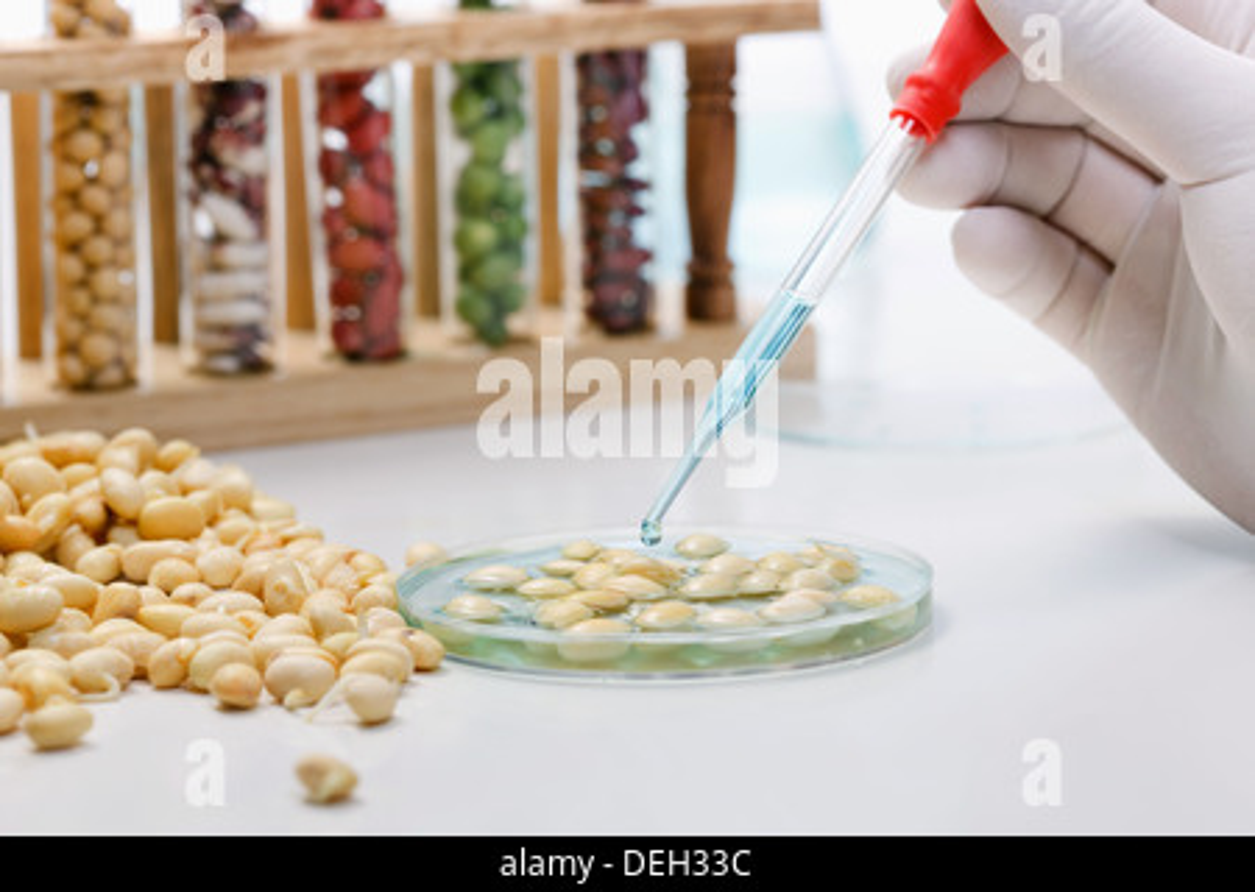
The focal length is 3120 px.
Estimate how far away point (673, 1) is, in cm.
74.7
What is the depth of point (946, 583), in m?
0.590
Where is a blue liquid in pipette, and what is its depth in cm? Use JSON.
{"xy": [734, 394], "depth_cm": 56.9}
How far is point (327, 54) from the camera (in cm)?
69.9
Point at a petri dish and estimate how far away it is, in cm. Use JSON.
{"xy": [684, 642], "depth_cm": 51.8}
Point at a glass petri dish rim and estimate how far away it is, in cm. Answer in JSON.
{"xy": [665, 639], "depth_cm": 51.8}
